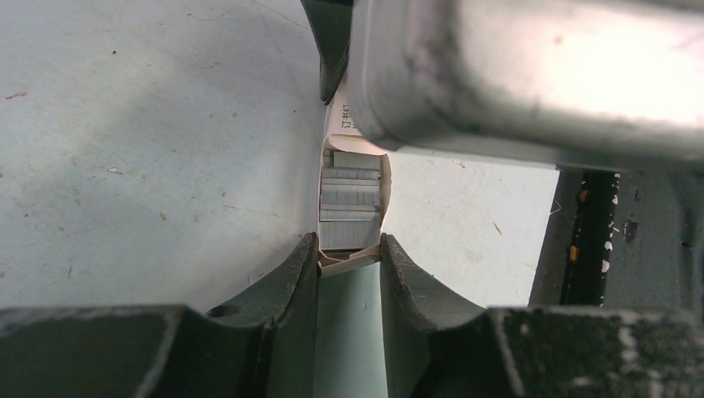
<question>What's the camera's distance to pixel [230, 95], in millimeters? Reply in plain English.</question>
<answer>177 millimeters.</answer>
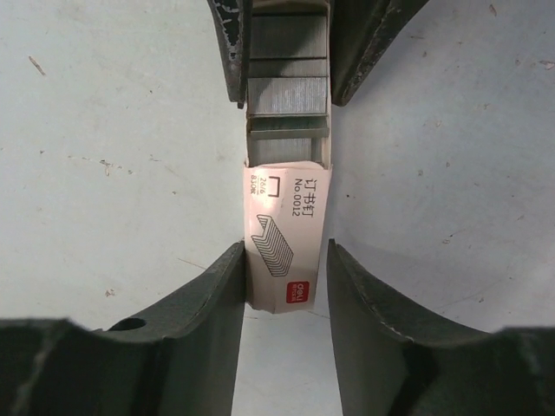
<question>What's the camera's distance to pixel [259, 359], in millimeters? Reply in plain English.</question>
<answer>180 millimeters.</answer>
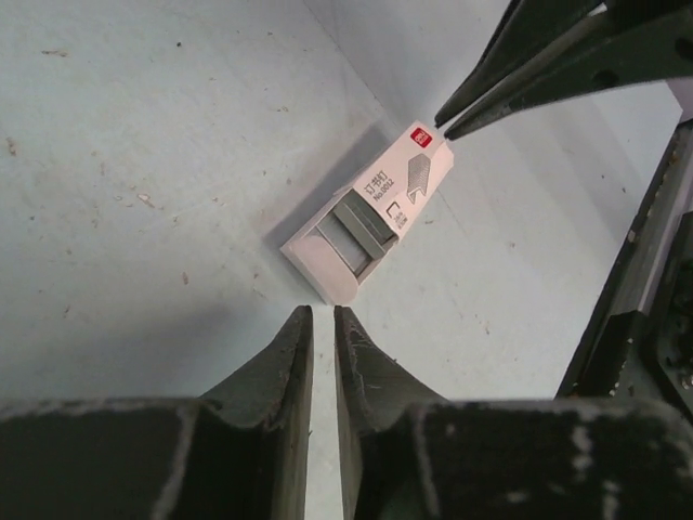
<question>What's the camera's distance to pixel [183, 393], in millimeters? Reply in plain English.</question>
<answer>140 millimeters.</answer>
